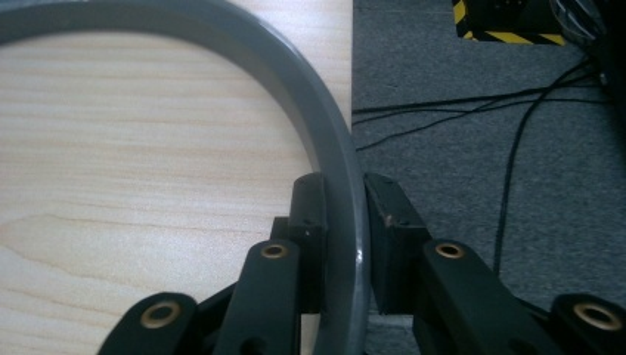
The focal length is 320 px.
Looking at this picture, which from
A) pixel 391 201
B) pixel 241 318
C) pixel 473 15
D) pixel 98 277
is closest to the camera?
pixel 241 318

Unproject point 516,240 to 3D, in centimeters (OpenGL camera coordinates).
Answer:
(49.9, -15.3, -78.2)

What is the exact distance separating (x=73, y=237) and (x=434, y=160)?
87.5 cm

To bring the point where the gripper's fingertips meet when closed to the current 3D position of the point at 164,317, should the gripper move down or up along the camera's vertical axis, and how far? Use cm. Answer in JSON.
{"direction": "down", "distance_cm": 1.8}

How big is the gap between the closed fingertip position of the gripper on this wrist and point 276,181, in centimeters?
2.6

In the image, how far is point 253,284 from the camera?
0.190 feet

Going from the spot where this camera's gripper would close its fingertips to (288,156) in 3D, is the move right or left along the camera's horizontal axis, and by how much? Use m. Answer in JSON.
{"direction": "left", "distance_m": 0.018}

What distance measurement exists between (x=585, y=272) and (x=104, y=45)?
99.1 centimetres

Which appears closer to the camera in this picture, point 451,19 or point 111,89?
point 111,89

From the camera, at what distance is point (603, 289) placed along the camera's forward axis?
2.402 feet

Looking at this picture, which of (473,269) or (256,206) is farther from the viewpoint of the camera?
(256,206)

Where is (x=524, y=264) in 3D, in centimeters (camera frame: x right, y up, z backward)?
(50.4, -20.4, -75.7)

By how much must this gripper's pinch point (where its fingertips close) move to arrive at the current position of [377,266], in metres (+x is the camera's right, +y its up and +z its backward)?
(0.007, -0.016, 0.032)

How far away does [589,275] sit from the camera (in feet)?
2.44

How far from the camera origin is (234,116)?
13.8cm

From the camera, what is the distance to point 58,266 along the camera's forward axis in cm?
11.1

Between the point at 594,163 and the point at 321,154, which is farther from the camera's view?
the point at 594,163

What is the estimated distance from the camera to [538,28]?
108.3 cm

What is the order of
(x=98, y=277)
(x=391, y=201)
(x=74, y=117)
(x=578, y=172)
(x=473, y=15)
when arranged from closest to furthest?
(x=391, y=201) → (x=98, y=277) → (x=74, y=117) → (x=578, y=172) → (x=473, y=15)

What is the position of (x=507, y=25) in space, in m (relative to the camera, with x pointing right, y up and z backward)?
(0.664, 0.518, -1.088)

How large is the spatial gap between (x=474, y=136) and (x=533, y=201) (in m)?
0.23

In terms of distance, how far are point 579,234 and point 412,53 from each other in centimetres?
69.3

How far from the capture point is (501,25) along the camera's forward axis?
108.9 cm

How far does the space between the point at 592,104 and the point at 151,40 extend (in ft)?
4.00

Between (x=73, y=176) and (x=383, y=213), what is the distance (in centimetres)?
12.2

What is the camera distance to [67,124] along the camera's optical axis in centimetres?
13.8

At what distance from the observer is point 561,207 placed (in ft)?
2.68
